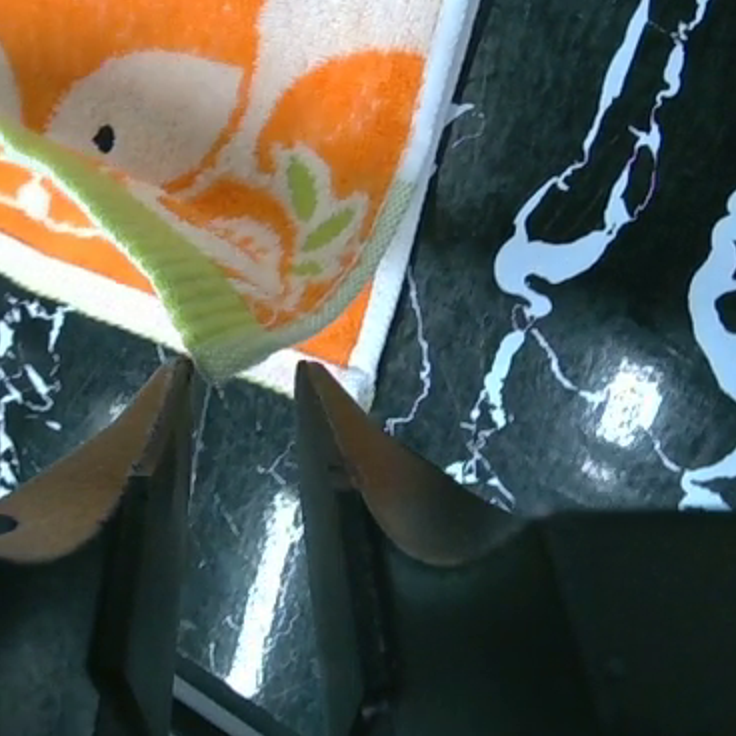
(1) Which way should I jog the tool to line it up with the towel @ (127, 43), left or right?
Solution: left
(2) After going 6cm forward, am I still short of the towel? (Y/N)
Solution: Y
